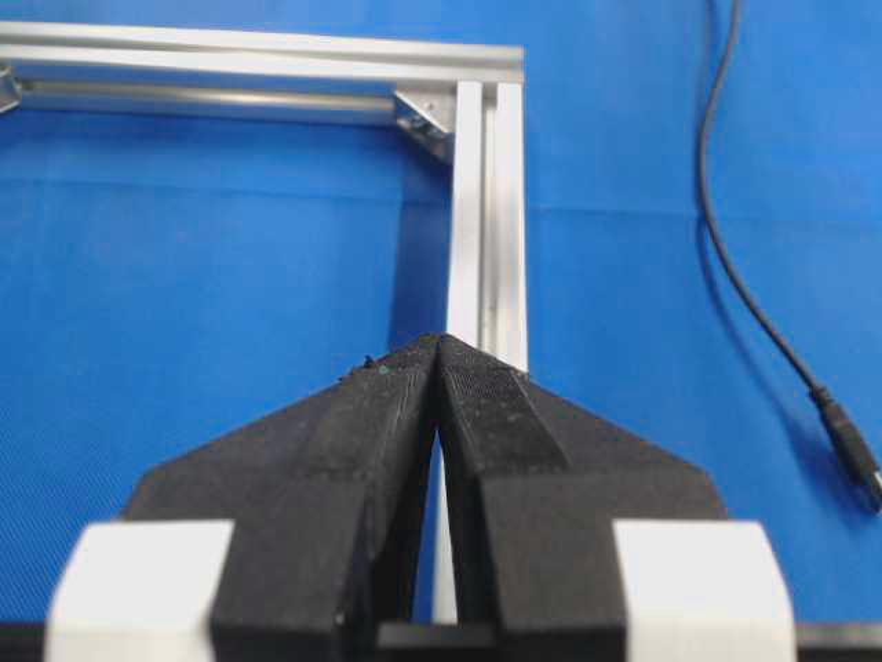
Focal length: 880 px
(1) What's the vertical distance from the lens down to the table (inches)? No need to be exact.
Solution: 11
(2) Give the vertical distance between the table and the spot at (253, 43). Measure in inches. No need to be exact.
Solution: 1
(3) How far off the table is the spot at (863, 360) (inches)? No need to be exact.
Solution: 0
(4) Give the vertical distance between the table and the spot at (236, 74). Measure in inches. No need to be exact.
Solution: 1
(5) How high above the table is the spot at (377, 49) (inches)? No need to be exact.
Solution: 1
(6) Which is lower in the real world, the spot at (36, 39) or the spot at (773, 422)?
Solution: spot at (773, 422)
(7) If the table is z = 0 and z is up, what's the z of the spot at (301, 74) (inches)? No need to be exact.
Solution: 1
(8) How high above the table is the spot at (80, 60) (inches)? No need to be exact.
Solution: 1
